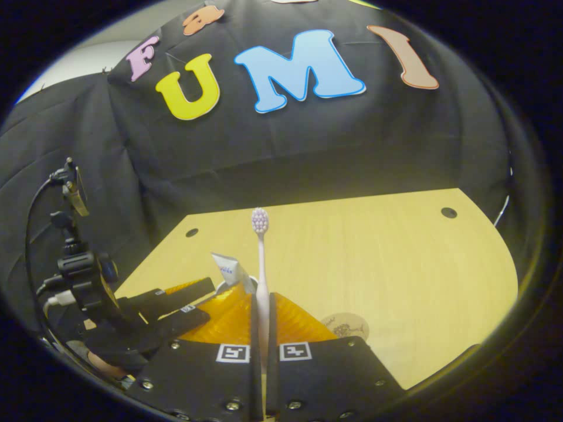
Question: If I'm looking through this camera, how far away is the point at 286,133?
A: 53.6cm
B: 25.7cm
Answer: A

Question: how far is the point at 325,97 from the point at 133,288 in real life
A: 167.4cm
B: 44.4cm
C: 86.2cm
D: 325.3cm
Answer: C

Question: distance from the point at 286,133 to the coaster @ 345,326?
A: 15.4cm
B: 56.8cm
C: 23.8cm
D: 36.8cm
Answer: B

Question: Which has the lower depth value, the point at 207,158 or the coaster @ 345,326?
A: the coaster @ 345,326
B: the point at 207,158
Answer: A

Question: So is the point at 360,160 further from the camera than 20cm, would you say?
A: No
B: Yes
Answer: B

